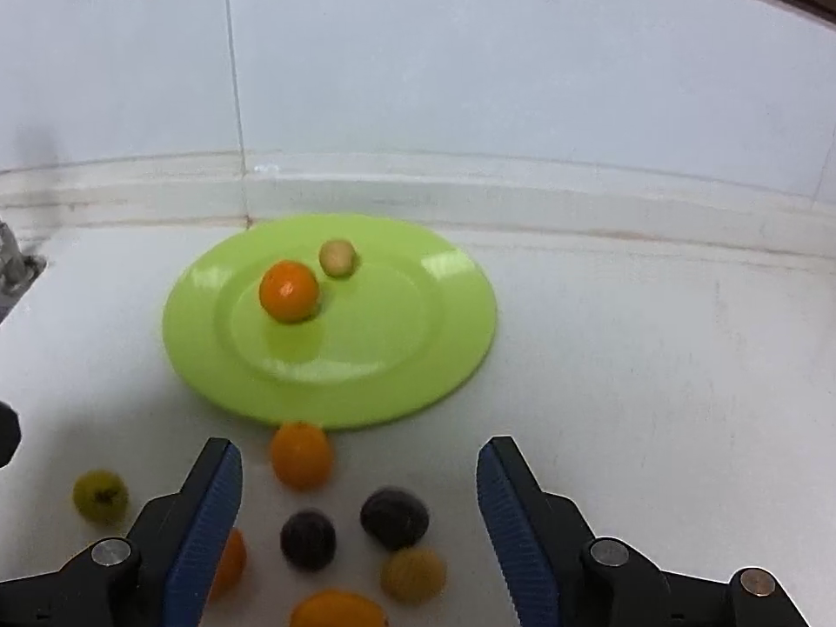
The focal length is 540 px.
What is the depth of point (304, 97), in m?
0.408
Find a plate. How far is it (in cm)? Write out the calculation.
Location: (397, 331)
Edges: (163, 321), (495, 321)
Span in the image = 495 − 163 = 332 px
Physical span ≈ 21.1 cm
Distance from the camera = focal length × physical span / span in the image = 540 × 21.1 / 332 = 34.3 cm
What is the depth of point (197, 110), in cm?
41.9
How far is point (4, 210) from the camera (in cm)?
47.3
